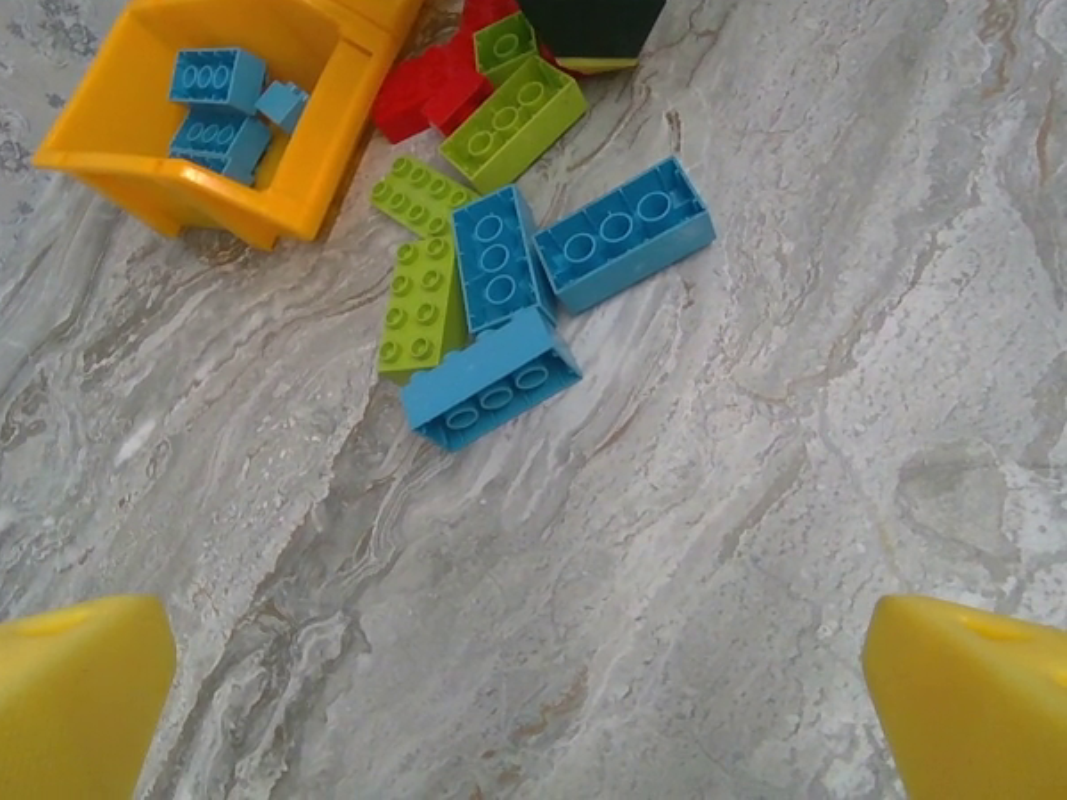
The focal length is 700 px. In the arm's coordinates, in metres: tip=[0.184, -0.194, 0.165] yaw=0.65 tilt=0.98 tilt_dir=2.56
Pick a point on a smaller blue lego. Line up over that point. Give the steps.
Smaller blue lego: pixel (280, 104)
Where the gripper would land: (738, 677)
Gap right in the image ≈ -0.194 m
Gap up in the image ≈ 0.290 m
Image right, in the arm's axes = (cos(yaw), sin(yaw)) = (cos(0.65), sin(0.65)) = (0.796, 0.605)
Image up, in the arm's axes = (-sin(yaw), cos(yaw)) = (-0.605, 0.796)
Move = gap right * image right + gap up * image up = -0.194 * (0.796, 0.605) + 0.290 * (-0.605, 0.796) = (-0.330, 0.113) m
Goal = tip + move = (0.184, -0.194) + (-0.330, 0.113) = (-0.146, -0.081) m
Length of the move = sqrt((-0.330)^2 + 0.113^2) = 0.349 m
Lined up already (within 0.02 m)? 0.349 >= 0.02, so no
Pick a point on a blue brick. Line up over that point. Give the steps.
Blue brick: pixel (209, 77)
Where the gripper would land: (738, 677)
Gap right in the image ≈ -0.245 m
Gap up in the image ≈ 0.326 m
Image right, in the arm's axes = (cos(yaw), sin(yaw)) = (cos(0.65), sin(0.65)) = (0.796, 0.605)
Image up, in the arm's axes = (-sin(yaw), cos(yaw)) = (-0.605, 0.796)
Move = gap right * image right + gap up * image up = -0.245 * (0.796, 0.605) + 0.326 * (-0.605, 0.796) = (-0.392, 0.111) m
Goal = tip + move = (0.184, -0.194) + (-0.392, 0.111) = (-0.208, -0.083) m
Length of the move = sqrt((-0.392)^2 + 0.111^2) = 0.407 m
Lined up already (within 0.02 m)? 0.407 >= 0.02, so no
